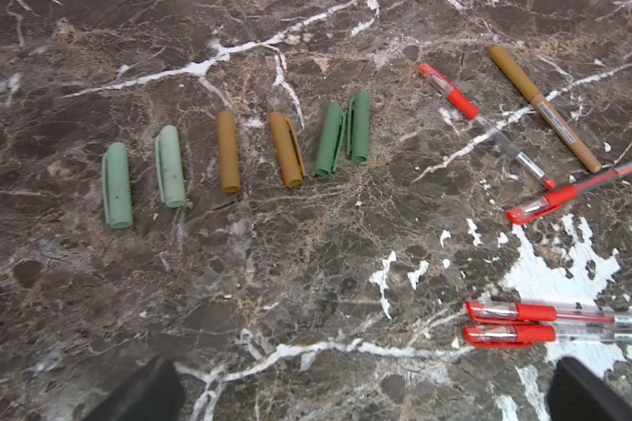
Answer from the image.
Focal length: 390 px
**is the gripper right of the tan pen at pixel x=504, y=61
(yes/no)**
no

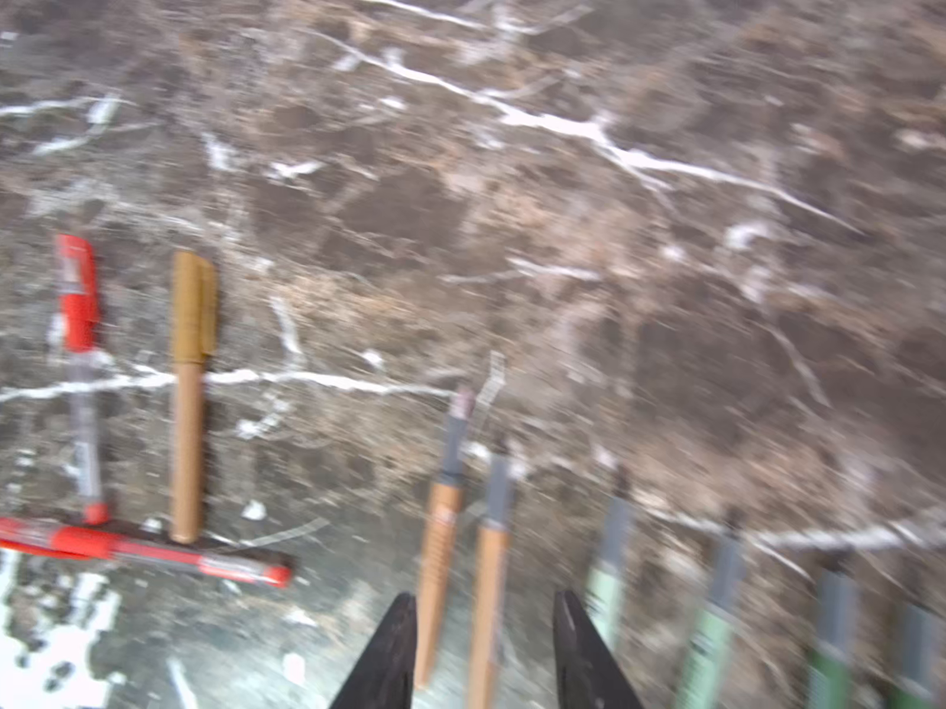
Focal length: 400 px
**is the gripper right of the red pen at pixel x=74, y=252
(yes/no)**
yes

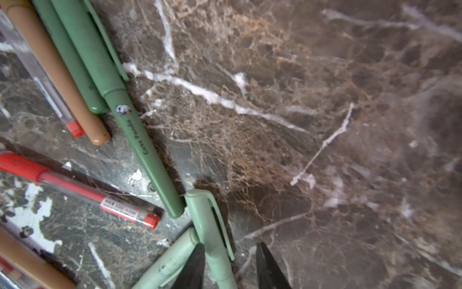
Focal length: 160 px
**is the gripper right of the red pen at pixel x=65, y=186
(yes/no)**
yes

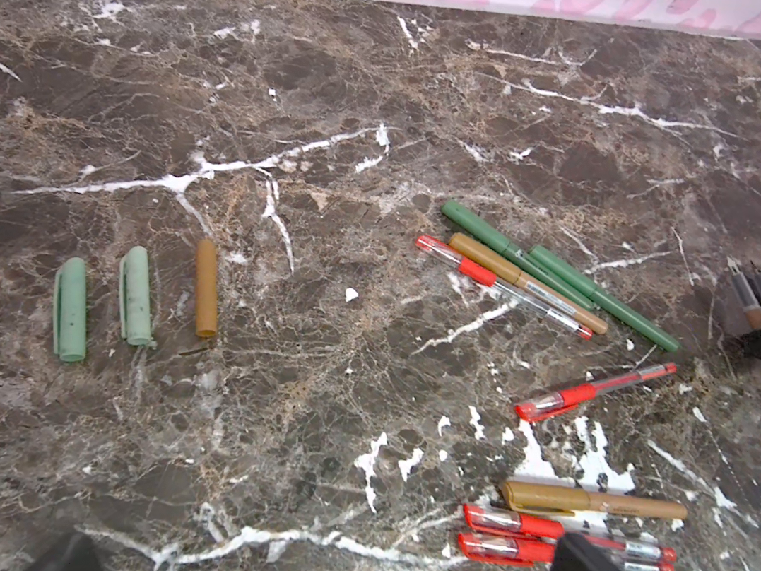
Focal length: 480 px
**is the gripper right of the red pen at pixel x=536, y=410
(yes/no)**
no

